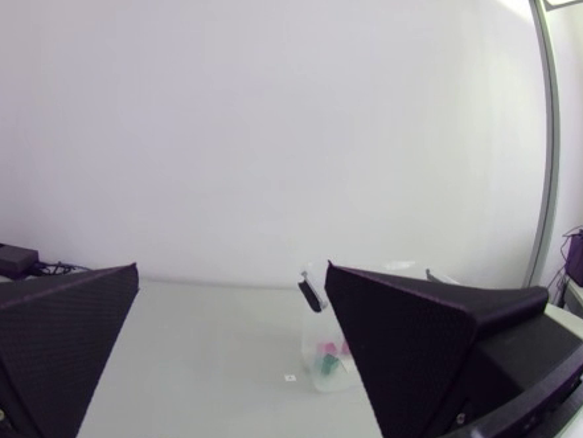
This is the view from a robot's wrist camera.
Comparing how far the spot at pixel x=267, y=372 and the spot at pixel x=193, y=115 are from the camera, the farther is the spot at pixel x=193, y=115.
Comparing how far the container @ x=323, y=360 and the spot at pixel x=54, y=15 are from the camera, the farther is the spot at pixel x=54, y=15.
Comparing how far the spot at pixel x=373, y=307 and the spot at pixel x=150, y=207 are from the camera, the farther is the spot at pixel x=150, y=207.
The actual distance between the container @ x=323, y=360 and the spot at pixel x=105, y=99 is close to 78.8 centimeters.
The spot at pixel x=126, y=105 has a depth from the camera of 65.4 centimeters.
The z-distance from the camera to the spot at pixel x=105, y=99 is 63.6 centimeters.
